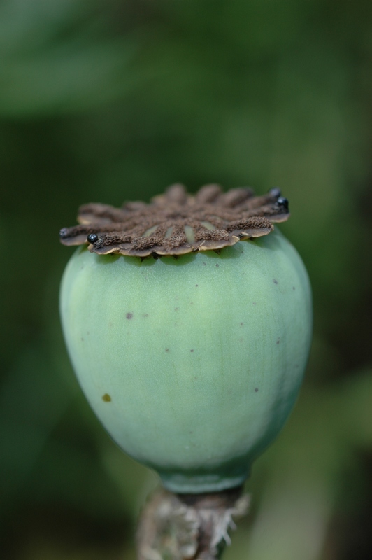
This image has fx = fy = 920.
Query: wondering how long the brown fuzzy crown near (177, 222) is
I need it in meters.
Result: ~0.036 m
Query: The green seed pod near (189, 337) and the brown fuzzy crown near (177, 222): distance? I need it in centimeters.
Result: ~2.0 cm
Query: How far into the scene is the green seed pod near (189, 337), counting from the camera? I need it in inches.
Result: ~5.2 in
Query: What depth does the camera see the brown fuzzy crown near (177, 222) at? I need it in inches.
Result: ~5.6 in
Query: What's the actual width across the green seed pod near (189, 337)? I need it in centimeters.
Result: ~3.6 cm
